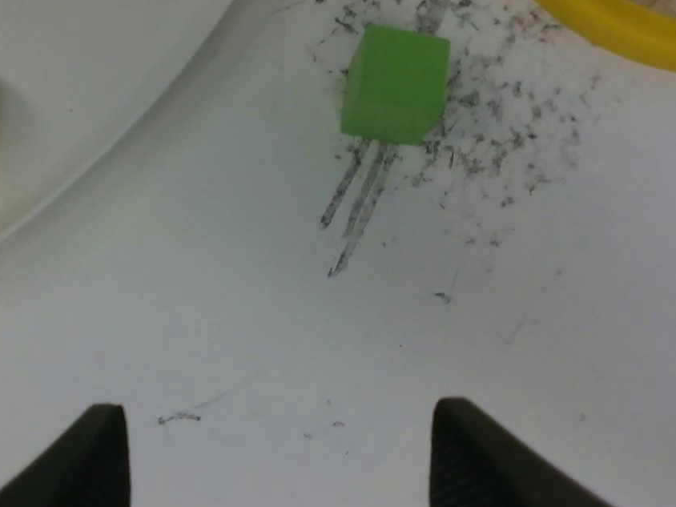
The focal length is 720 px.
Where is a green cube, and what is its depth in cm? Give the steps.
Position in the image: (395, 97)
Edges: (386, 141), (407, 32)
Size in the image = √((407 - 386)² + (141 - 32)²) = 111 px
True size ≈ 4.5 cm
Depth = focal length · true size / size in the image = 720 · 4.5 / 111 = 29.2 cm
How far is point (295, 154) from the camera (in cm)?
31.8
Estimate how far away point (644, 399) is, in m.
0.30
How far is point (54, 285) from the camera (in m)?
0.29
